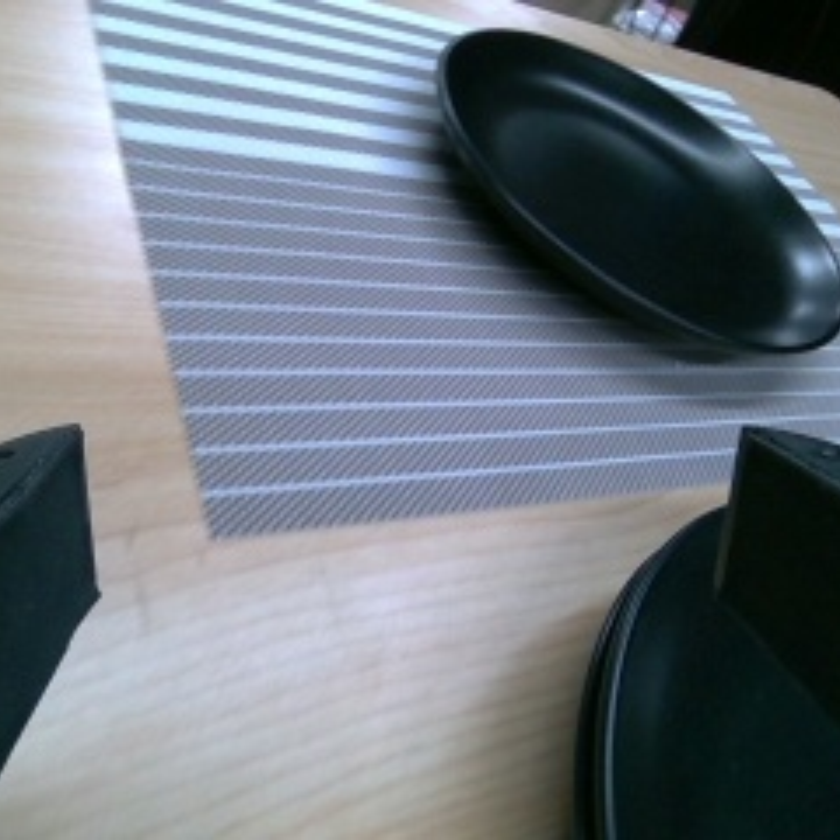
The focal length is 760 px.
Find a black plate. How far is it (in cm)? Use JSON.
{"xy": [624, 183], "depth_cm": 37.3}
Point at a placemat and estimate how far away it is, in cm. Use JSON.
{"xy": [414, 383], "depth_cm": 24.3}
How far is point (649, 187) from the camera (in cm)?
38.1
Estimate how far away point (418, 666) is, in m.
0.186
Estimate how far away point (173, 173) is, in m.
0.259
